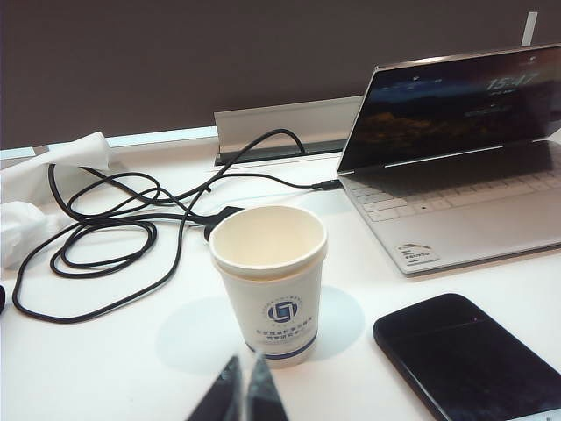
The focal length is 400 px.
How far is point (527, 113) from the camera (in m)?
0.46
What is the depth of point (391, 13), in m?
0.62
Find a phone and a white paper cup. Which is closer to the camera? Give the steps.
Phone: pixel (468, 355), depth ≈ 25.6 cm
White paper cup: pixel (269, 280), depth ≈ 22.2 cm
Compare the depths: 22.2 < 25.6
Closer to the camera: white paper cup
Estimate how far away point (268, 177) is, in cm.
52.9
